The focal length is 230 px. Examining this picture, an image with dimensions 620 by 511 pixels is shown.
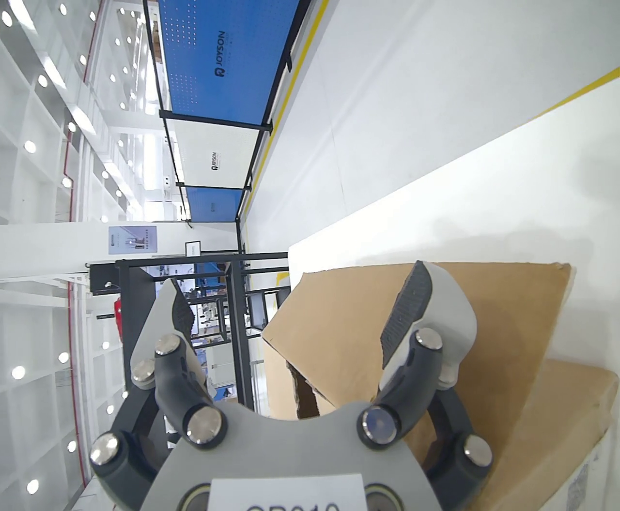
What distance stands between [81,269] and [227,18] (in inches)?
145.79

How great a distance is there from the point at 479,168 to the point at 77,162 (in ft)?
19.300

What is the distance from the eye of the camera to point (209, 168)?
9.683 ft

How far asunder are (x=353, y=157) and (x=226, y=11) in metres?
1.382

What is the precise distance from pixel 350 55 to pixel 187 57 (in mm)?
1317

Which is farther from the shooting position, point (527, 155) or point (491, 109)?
point (491, 109)

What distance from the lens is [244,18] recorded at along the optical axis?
149.6cm

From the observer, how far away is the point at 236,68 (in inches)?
72.65

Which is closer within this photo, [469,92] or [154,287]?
[469,92]

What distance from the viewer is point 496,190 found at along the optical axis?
0.600 feet

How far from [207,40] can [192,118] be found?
2.555 feet

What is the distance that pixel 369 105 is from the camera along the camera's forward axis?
1.140 metres

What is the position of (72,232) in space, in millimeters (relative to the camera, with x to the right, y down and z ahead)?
(-3261, -417, 3281)

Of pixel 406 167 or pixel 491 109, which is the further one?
pixel 406 167

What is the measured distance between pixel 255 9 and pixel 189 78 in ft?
2.500

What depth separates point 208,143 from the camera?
2.562m

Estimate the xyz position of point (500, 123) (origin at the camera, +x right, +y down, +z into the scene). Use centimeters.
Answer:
(59.5, -40.7, 62.6)

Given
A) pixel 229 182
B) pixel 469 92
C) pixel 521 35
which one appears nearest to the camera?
pixel 521 35

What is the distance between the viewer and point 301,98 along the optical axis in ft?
6.135

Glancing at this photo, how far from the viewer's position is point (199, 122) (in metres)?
2.282

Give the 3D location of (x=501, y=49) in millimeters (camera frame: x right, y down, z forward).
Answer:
(589, -615, 579)

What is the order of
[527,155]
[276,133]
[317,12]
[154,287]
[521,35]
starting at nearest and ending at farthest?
[527,155]
[521,35]
[154,287]
[317,12]
[276,133]

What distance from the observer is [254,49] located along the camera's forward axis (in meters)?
1.722
